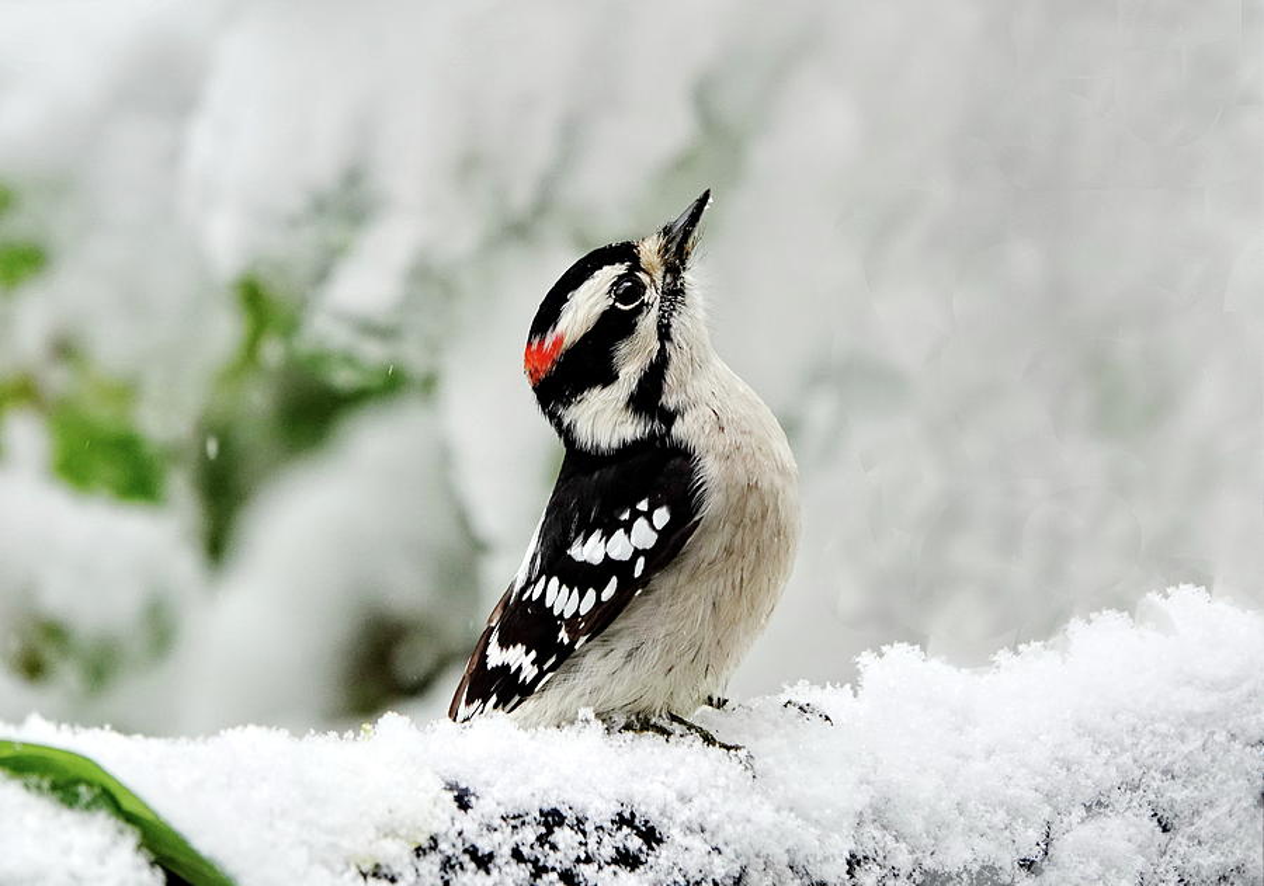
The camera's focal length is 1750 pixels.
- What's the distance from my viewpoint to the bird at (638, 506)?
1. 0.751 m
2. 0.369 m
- 2
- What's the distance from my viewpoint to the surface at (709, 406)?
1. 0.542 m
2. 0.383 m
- 2
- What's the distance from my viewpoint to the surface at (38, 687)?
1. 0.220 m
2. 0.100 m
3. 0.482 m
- 3
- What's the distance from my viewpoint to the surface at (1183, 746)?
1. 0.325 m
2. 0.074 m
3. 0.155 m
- 1
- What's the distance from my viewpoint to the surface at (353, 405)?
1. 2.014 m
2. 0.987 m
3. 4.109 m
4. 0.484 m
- 4
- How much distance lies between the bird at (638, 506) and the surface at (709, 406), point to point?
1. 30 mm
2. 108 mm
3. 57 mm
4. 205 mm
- 1
